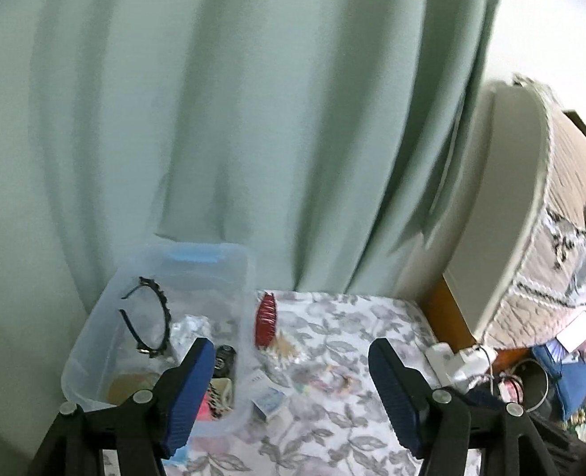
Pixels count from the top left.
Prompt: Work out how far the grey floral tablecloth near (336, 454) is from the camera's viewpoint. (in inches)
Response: 12 inches.

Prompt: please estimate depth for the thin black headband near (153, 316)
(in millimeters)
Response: 463 millimeters.

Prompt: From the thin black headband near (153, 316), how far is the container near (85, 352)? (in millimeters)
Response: 238 millimeters.

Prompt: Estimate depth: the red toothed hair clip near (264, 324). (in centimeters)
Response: 45 centimeters.

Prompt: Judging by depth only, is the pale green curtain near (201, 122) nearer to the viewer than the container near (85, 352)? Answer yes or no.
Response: No.

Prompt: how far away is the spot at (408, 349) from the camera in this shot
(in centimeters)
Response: 49 centimeters.

